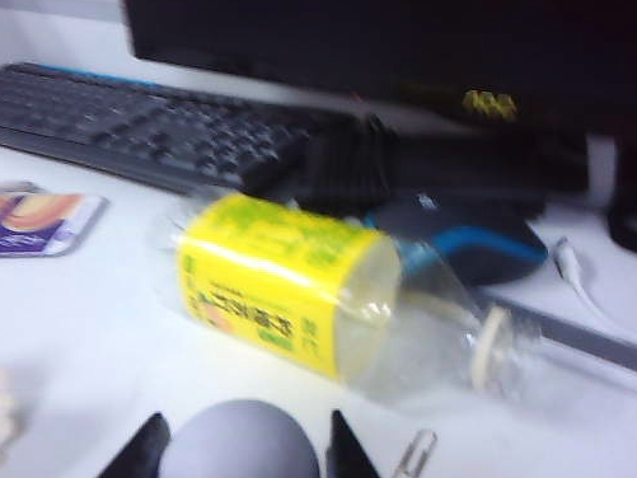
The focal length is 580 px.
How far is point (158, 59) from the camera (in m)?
0.411
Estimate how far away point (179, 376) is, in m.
0.261
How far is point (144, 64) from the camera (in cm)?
57.1
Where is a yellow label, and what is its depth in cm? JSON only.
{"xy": [266, 266], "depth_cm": 23.9}
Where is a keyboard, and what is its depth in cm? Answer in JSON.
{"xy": [176, 139], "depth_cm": 42.6}
